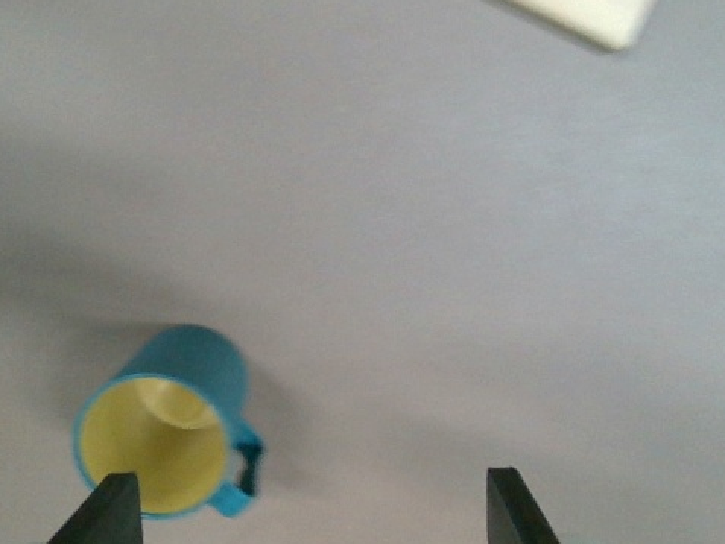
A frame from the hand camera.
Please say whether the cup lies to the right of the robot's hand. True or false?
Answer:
false
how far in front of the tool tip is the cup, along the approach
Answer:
8.2 inches
